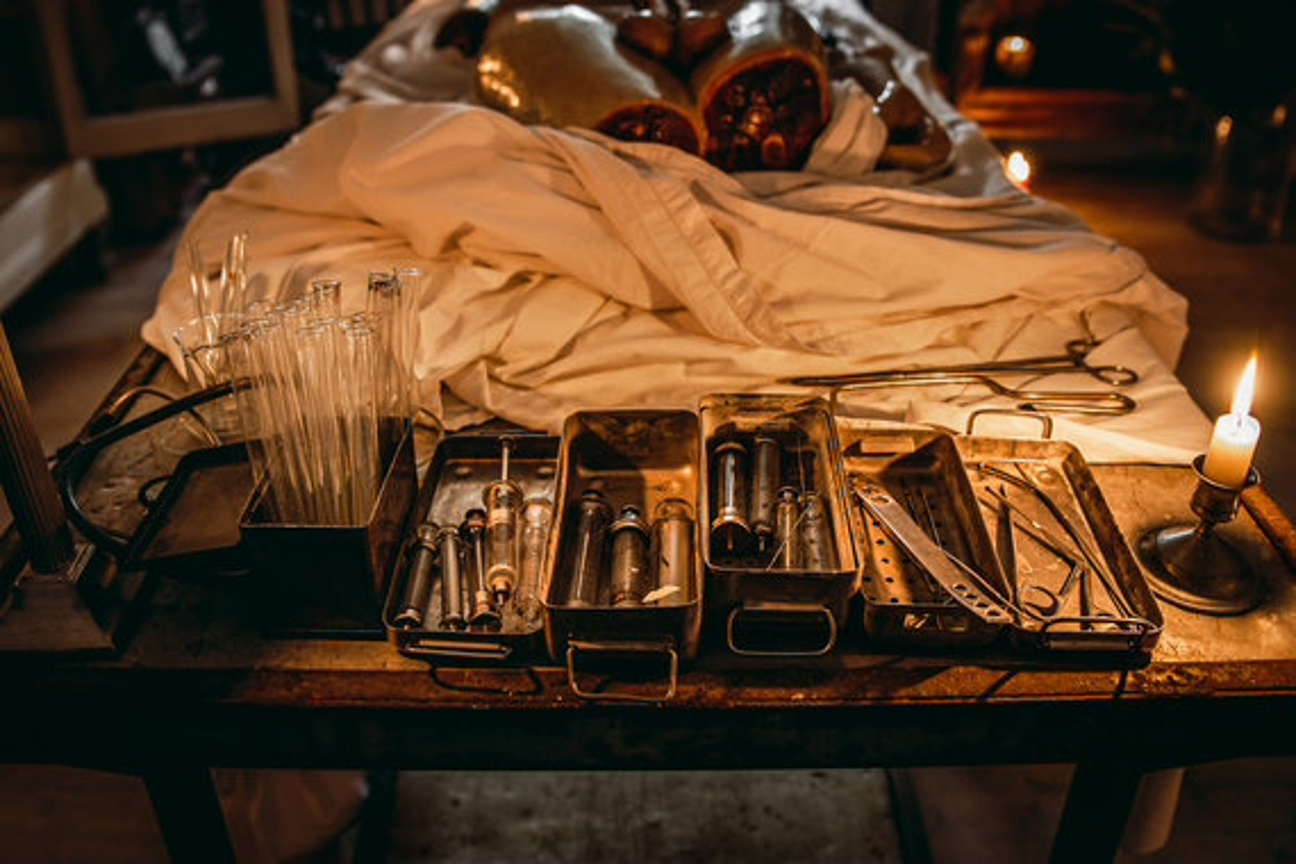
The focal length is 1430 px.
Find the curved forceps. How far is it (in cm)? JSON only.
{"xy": [990, 367], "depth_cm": 96.0}
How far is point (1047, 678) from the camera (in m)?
0.727
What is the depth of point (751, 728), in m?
0.729
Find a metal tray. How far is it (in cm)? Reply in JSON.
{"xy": [621, 483], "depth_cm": 83.7}
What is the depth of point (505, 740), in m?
0.733
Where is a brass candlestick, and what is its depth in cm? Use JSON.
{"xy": [1203, 553], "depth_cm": 78.4}
